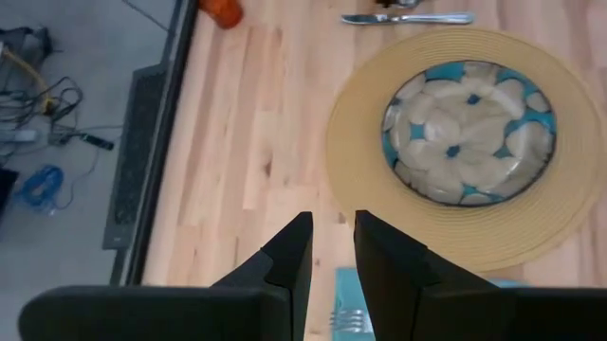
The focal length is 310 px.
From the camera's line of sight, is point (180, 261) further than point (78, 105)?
No

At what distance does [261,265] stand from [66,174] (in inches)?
92.77

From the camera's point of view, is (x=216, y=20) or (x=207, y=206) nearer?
(x=207, y=206)

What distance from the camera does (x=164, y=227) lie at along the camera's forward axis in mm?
560

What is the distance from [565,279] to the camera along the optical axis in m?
0.357

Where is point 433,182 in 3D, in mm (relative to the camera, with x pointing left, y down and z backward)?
(-176, 11, -420)

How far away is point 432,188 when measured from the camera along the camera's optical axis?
1.363 ft

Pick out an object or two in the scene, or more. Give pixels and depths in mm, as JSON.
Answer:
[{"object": "fork", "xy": [346, 320], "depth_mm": 406}]

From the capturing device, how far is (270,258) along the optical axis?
0.229 ft

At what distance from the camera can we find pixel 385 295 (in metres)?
0.074

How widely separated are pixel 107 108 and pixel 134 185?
1.394m

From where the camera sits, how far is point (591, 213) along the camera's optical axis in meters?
0.367

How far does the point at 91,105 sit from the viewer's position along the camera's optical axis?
201.8cm

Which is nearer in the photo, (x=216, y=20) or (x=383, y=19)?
(x=383, y=19)

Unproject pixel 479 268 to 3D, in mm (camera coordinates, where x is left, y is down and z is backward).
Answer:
(-220, 120, -386)

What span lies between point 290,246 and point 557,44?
0.548 m

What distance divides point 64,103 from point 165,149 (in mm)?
2109

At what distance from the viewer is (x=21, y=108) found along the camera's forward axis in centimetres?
222.9
